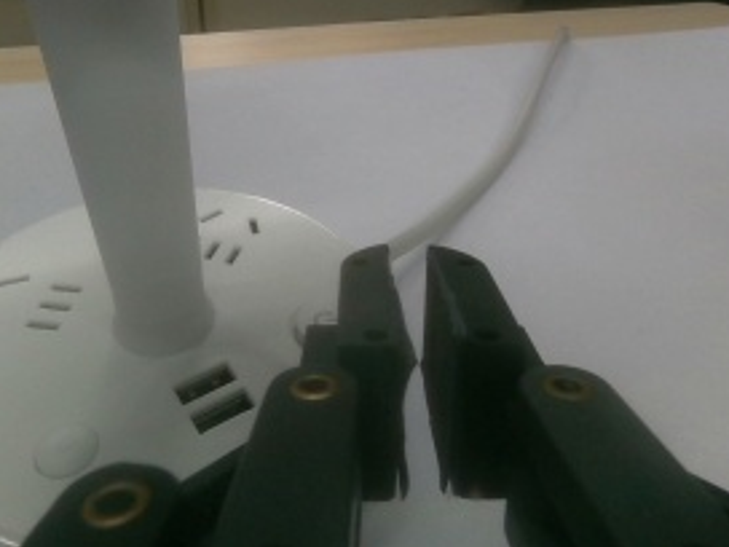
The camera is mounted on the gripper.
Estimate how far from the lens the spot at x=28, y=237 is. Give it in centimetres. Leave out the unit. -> 15.6
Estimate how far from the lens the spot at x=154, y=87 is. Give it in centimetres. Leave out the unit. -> 9.5
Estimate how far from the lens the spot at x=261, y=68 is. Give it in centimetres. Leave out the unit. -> 31.1
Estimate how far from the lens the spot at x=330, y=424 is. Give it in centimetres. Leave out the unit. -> 6.2
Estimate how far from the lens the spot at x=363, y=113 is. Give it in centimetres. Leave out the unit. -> 28.4
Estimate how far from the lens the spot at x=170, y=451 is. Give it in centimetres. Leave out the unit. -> 11.6
